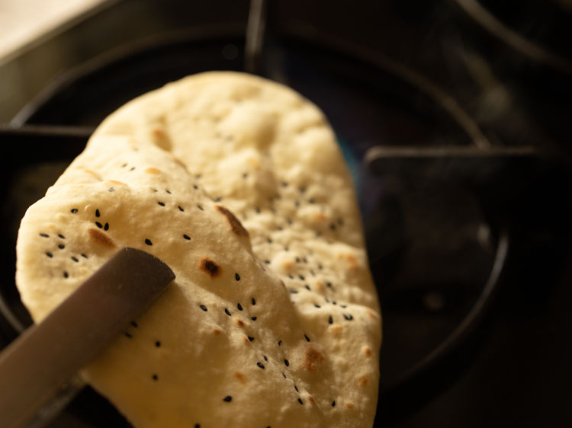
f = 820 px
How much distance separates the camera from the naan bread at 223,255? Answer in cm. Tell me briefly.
Approximately 34.4 centimeters.
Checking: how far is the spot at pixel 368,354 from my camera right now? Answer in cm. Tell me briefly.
Estimated at 35.8 centimeters.
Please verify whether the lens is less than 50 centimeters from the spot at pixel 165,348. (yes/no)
yes
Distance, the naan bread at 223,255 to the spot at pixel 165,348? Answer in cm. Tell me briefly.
roughly 5.2 centimeters
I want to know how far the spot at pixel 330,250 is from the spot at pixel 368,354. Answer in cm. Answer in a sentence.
The distance is about 6.1 centimeters.
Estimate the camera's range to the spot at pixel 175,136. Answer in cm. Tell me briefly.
Around 42.0 centimeters.
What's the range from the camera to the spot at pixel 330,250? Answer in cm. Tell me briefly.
About 39.9 centimeters from the camera.
